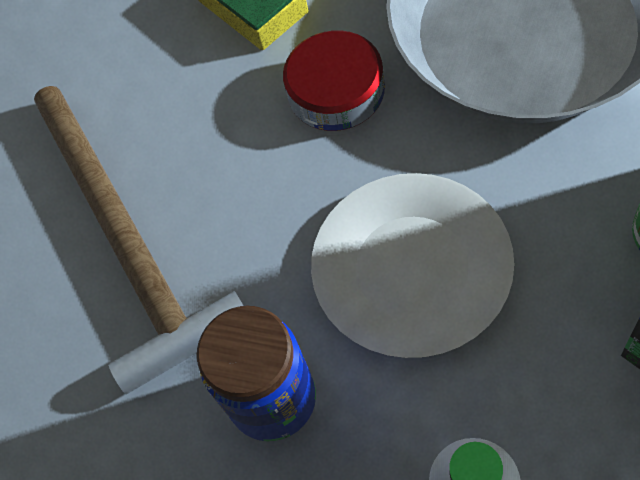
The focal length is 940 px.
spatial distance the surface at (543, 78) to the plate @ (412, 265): 20.4 cm
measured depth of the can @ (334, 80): 78.3 cm
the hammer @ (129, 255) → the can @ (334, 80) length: 22.2 cm
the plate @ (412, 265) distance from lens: 73.5 cm
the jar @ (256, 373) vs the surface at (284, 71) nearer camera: The jar @ (256, 373)
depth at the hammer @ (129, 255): 74.6 cm
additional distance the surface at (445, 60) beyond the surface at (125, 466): 11.8 cm
